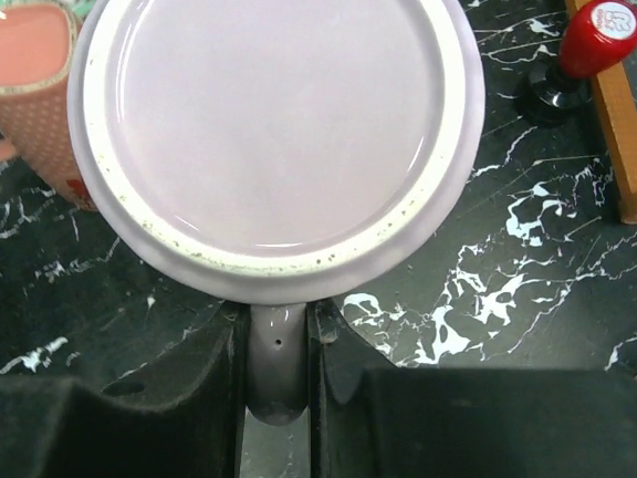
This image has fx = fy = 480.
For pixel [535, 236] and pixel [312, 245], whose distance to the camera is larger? The more distant is pixel [535, 236].
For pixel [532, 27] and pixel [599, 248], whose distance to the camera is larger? The more distant is pixel [532, 27].
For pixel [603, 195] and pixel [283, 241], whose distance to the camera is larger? The more distant is pixel [603, 195].
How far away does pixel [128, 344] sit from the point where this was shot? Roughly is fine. Close to 271 millimeters.
